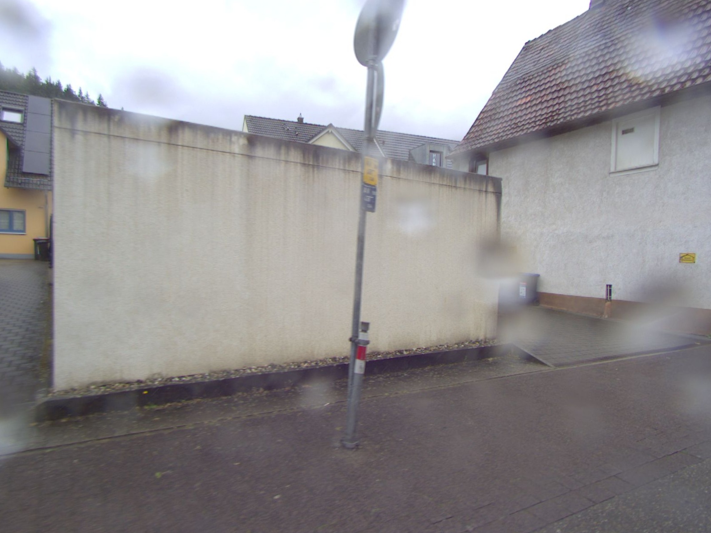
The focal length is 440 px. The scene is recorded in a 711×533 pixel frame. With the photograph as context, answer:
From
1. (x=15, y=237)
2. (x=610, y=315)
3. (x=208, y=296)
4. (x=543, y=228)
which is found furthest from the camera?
(x=15, y=237)

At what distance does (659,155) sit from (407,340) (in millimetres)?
8032

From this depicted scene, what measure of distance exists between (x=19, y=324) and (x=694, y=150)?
43.8ft

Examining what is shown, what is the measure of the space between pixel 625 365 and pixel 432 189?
3.68 meters

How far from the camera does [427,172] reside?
615 cm

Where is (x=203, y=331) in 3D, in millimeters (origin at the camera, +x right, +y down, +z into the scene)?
(-1545, 635, 4394)

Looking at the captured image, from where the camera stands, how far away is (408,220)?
603 cm

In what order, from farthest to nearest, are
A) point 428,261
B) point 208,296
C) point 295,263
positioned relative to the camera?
point 428,261 > point 295,263 > point 208,296

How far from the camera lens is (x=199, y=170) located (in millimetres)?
4346

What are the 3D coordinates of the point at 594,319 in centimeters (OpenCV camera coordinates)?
(610, 131, 1163)

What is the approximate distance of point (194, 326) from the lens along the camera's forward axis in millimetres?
4365

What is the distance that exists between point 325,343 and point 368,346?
0.68m

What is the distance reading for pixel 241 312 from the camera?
467 cm

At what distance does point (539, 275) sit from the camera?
43.6ft

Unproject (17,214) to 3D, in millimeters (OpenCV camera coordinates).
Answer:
(-16911, -2474, 21060)

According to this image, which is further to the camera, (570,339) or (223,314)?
(570,339)

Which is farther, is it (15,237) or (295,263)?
(15,237)

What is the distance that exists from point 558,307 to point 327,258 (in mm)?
9441

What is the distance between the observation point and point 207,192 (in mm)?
4411

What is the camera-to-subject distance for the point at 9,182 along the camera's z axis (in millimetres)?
20277

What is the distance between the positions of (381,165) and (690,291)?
8.25 m

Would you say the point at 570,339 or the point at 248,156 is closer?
the point at 248,156

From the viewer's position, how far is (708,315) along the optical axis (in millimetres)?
9646
